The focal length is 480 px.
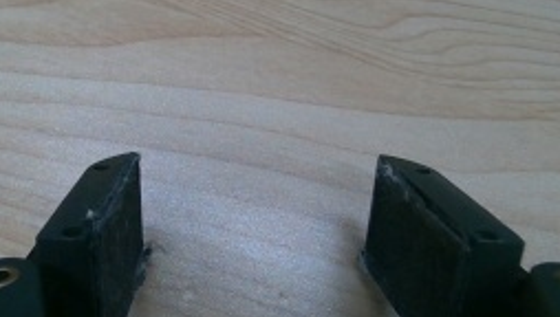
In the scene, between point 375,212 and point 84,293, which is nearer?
point 84,293

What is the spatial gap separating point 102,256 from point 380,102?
88mm

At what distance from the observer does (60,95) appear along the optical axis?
0.12 meters

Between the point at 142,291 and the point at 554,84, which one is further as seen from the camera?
the point at 554,84

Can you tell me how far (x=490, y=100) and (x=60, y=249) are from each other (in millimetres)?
117

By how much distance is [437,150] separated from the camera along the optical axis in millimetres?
125

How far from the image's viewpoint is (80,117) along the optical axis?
119mm

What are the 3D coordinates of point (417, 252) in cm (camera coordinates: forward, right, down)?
(8.0, 2.2, 1.5)

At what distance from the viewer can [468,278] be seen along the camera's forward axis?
70 millimetres

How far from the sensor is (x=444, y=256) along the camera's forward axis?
7.3cm

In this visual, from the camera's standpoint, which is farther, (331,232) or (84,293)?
(331,232)

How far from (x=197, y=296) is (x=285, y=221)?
2.6 cm

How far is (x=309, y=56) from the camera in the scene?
138 millimetres

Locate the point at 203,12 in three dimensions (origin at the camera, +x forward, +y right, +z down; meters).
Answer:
(0.144, -0.023, -0.044)

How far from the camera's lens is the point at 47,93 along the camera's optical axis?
12.2 centimetres

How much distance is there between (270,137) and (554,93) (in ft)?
0.26

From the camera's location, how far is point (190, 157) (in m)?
0.12

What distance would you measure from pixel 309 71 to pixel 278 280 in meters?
0.06

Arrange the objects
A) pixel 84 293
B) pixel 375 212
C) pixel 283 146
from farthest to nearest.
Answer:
pixel 283 146
pixel 375 212
pixel 84 293

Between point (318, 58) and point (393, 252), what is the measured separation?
0.07m

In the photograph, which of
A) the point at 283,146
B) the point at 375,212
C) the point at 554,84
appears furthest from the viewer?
the point at 554,84

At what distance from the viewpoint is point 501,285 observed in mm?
70

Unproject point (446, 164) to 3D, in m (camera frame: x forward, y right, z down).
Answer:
(0.123, 0.040, 0.002)
